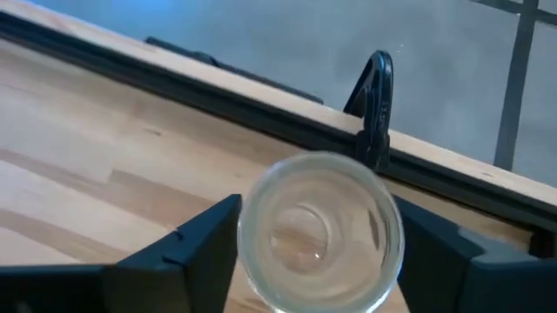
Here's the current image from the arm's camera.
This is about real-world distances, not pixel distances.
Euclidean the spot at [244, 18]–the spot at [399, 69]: 75.3 cm.
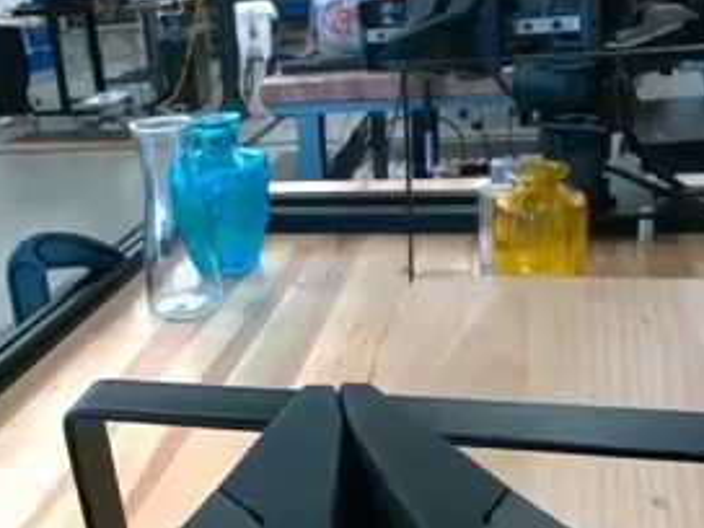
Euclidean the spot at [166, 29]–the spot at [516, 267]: 544.9 cm.
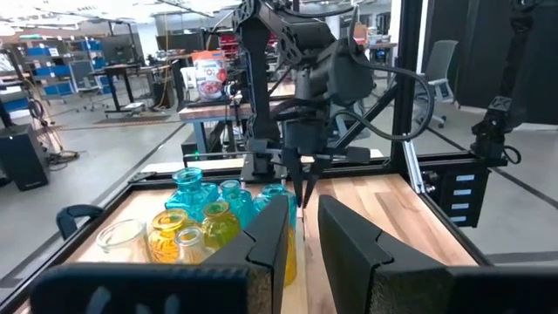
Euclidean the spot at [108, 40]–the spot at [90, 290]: 619.0 cm.
